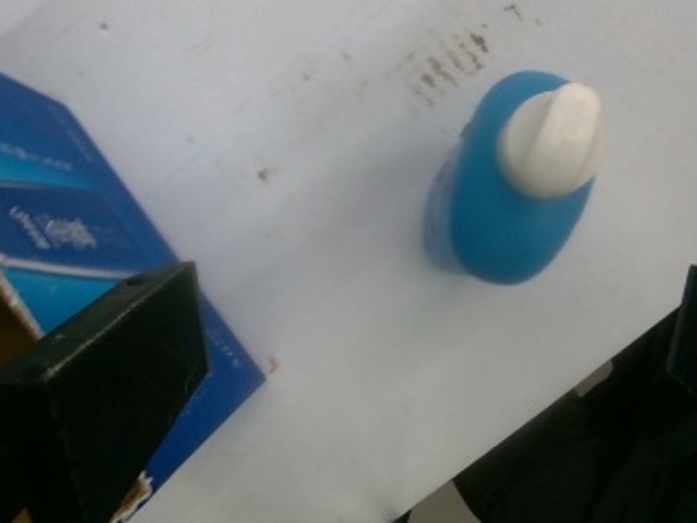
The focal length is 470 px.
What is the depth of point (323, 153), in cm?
33.7
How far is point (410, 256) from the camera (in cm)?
33.9
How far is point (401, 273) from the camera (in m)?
0.339
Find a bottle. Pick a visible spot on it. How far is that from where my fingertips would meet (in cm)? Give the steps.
Where the fingertips would meet: at (433, 288), depth ≈ 11.2 cm
Bottle: at (517, 181), depth ≈ 15.6 cm
Ahead = object depth - fingertip depth = 15.6 - 11.2 = 4.4 cm
Right of the fingertips ≈ 3.2 cm
Down from the fingertips ≈ -3.3 cm
Distance = sqrt(ahead^2 + right^2 + down^2) = sqrt(4.4^2 + 3.2^2 + (-3.3)^2) = 6.4 cm
